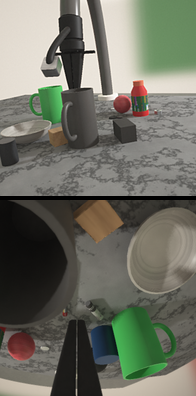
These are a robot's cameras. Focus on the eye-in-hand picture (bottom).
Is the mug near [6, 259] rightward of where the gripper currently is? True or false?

False

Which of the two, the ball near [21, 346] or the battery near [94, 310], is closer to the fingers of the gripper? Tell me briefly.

Closer one's the battery.

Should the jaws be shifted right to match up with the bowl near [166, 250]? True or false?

True

